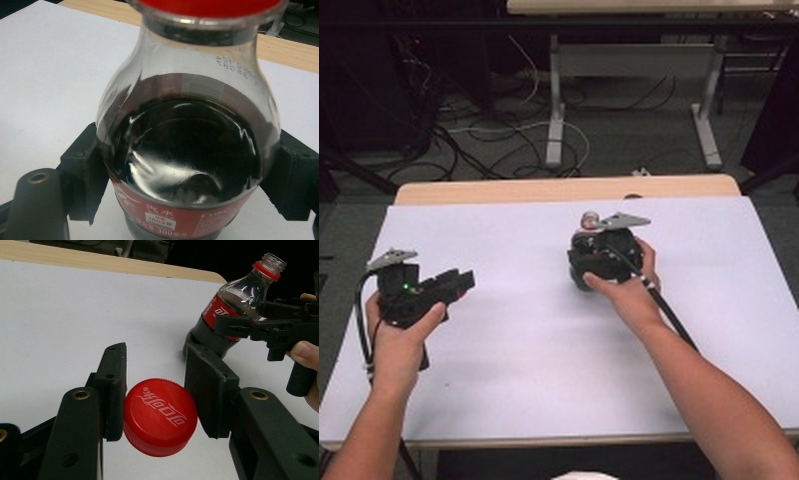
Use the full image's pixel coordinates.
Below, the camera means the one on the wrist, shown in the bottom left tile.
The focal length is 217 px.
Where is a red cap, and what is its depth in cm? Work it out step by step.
Position in the image: (159, 417)
Edges: (160, 378), (160, 456)
Apparent size = 456 - 378 = 78 px
True size ≈ 3.2 cm
Depth = focal length · true size / apparent size = 217 · 3.2 / 78 = 8.9 cm
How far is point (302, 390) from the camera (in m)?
0.26
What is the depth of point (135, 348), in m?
0.32
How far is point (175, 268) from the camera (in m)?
0.58
